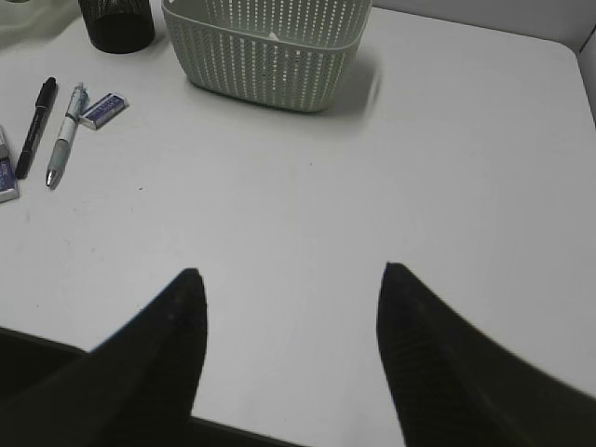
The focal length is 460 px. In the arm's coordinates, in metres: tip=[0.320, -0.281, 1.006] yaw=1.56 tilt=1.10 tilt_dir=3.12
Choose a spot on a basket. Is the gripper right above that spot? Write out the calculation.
Basket: at (277, 53)
Spot straight below the gripper: below the image
Error right in the image ≈ -0.008 m
Error up in the image ≈ 0.333 m
Image right, in the arm's axes = (cos(yaw), sin(yaw)) = (cos(1.56), sin(1.56)) = (0.011, 1.000)
Image up, in the arm's axes = (-sin(yaw), cos(yaw)) = (-1.000, 0.011)
Move = error right × image right + error up × image up = -0.008 × (0.011, 1.000) + 0.333 × (-1.000, 0.011) = (-0.333, -0.004) m
New position = tip + move = (0.320, -0.281) + (-0.333, -0.004) = (-0.013, -0.285) m
Length of the move = √((-0.333)² + (-0.004)²) = 0.333 m
Lined up (within 0.02 m)? 0.333 ≥ 0.02, so no
